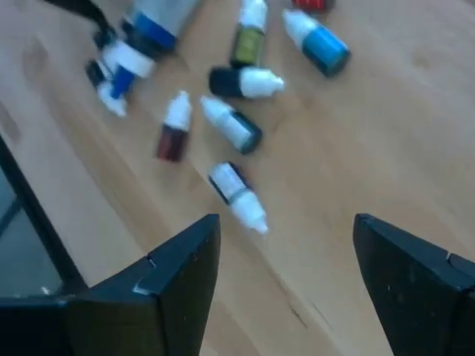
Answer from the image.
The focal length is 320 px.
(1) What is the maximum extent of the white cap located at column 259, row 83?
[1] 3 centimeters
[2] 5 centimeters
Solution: 1
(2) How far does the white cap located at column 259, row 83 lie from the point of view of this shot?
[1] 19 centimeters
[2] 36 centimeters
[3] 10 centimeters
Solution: 1
